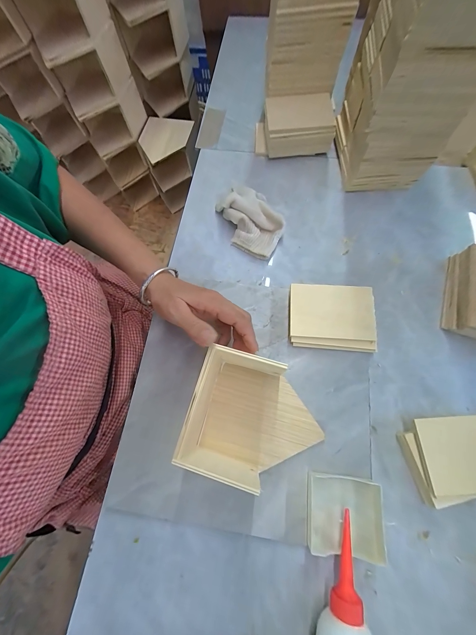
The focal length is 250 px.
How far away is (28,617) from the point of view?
2.573 feet

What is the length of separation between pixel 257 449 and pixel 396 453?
0.552 feet

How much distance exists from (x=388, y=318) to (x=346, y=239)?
0.138m

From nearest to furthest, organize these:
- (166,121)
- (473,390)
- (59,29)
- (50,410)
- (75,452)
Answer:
1. (50,410)
2. (75,452)
3. (473,390)
4. (59,29)
5. (166,121)

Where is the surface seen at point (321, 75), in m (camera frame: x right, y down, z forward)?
(0.133, -0.383, 0.389)

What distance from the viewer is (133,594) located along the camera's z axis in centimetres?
26.6

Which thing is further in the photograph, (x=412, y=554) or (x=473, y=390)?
(x=473, y=390)

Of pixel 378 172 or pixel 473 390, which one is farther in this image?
pixel 378 172

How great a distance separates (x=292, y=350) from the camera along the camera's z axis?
0.331 m

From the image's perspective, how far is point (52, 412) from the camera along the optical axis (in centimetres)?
19.8

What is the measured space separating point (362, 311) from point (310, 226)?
173 mm

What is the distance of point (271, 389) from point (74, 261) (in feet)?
0.847

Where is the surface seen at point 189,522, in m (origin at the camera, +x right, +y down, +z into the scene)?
(-0.055, 0.231, 0.277)

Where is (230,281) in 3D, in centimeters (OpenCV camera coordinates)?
(-1.1, -5.5, 37.4)

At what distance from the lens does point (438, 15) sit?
0.225 meters

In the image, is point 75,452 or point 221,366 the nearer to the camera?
point 75,452

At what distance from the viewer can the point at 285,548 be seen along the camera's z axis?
266 millimetres

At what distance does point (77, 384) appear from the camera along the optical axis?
0.219m

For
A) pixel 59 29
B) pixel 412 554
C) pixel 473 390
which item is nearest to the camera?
pixel 412 554

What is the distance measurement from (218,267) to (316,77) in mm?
343

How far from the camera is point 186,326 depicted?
0.830 ft

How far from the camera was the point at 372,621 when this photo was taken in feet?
0.808

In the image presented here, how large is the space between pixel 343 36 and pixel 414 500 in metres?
0.659
